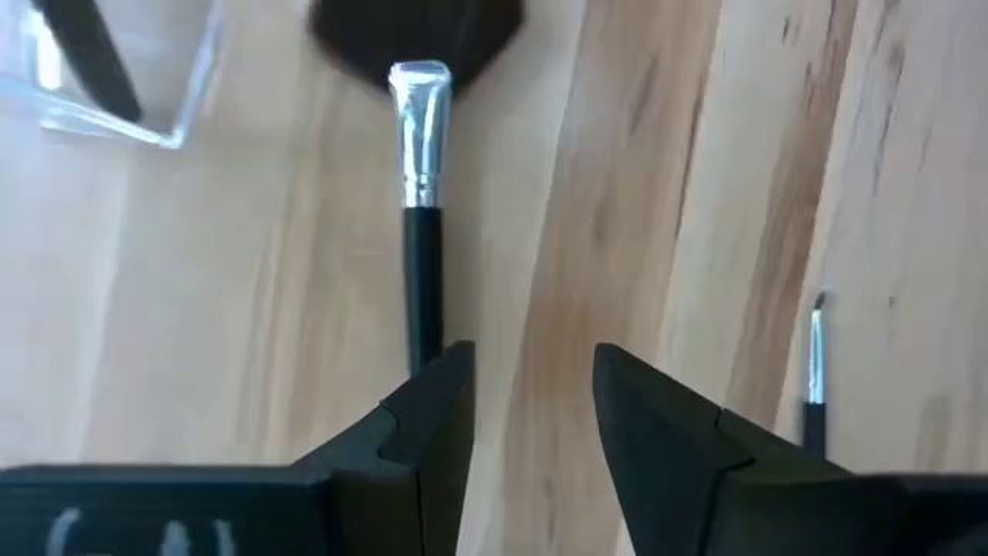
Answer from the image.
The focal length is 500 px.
Operator: Pulling a string tight with the fan brush at pixel (419, 186) as the anchor and the thin brush at pixel (814, 363) as the far end, which way does it stretch in the image, left or right?
1: right 2: left
Robot: 1
Operator: Turning the picture a quarter turn clockwise, is the fan brush at pixel (419, 186) then above or below the thin brush at pixel (814, 363)?
1: above 2: below
Robot: 1
Operator: A scan reads the image's pixels row by row starting from the bottom. Which does it reach first, the fan brush at pixel (419, 186) or the thin brush at pixel (814, 363)?
1: the thin brush 2: the fan brush
Robot: 1
